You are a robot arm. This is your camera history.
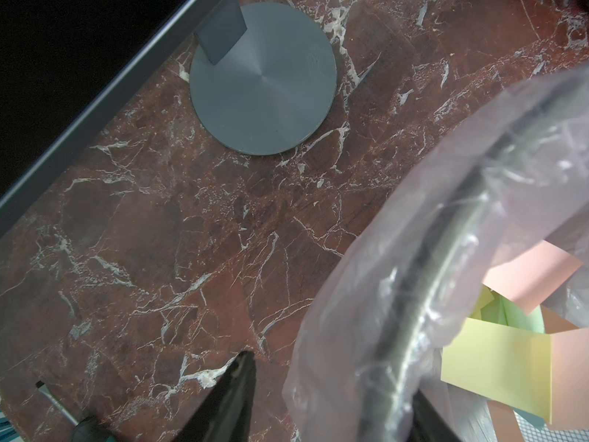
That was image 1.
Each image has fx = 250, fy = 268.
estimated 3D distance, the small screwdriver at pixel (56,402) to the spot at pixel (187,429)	43.2 centimeters
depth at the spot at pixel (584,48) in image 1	29.7 centimeters
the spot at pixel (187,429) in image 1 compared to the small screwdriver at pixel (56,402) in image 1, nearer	the spot at pixel (187,429) in image 1
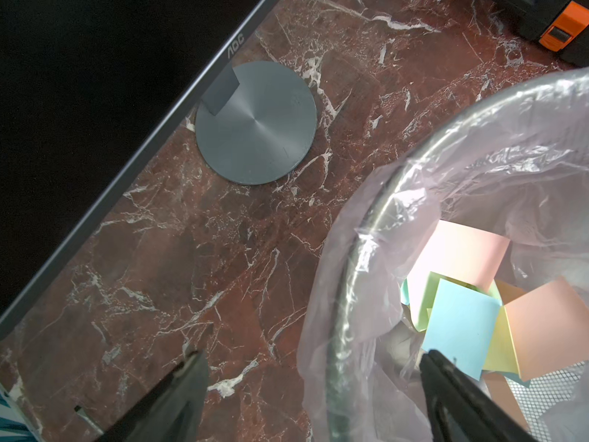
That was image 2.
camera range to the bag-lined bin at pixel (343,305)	9.2 centimeters
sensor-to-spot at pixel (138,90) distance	19.1 centimeters
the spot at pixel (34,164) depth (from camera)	16.5 centimeters
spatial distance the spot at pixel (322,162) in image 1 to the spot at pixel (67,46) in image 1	24.8 centimeters
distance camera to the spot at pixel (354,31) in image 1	33.6 centimeters
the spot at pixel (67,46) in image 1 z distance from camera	13.5 centimeters
